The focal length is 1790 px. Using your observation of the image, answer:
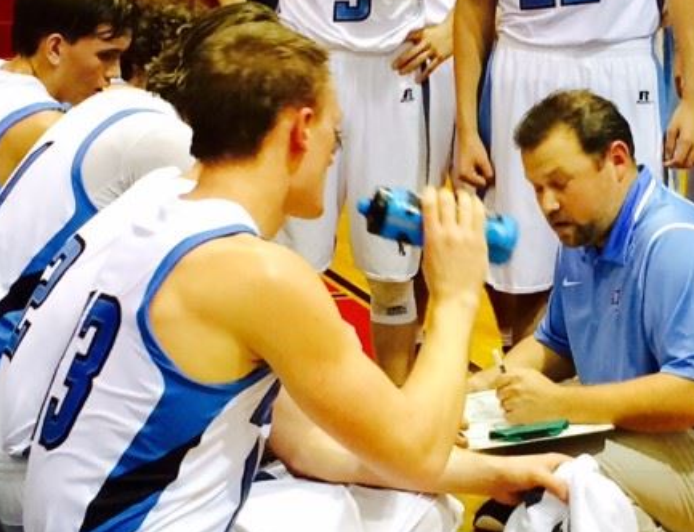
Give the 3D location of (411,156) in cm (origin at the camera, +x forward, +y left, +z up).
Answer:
(513, -18, 31)

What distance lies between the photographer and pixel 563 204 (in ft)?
12.0

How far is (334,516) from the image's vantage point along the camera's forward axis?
282 centimetres

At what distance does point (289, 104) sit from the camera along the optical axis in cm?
259

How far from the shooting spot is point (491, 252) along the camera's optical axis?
2930 millimetres

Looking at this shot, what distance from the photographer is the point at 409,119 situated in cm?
513

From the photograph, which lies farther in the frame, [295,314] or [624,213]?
[624,213]

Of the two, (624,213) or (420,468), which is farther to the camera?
(624,213)

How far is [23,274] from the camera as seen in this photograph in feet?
11.6

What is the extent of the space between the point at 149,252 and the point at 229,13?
606mm

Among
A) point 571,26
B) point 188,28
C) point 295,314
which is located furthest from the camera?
point 571,26

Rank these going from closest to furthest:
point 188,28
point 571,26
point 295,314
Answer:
point 295,314 → point 188,28 → point 571,26

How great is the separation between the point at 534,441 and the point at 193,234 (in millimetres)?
1274

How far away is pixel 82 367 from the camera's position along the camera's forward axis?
2.53 m

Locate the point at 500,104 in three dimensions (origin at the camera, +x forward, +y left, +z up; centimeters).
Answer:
(475, -41, 43)

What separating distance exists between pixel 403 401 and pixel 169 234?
1.30 ft

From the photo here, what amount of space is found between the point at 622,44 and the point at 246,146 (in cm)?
224

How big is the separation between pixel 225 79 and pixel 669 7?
6.70 ft

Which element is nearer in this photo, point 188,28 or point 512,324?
point 188,28

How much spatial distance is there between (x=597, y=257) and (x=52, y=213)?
1107 millimetres

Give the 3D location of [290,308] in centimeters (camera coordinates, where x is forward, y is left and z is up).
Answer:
(240, 7, -6)

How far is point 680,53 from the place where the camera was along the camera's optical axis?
433 centimetres

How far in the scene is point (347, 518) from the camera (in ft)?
9.35
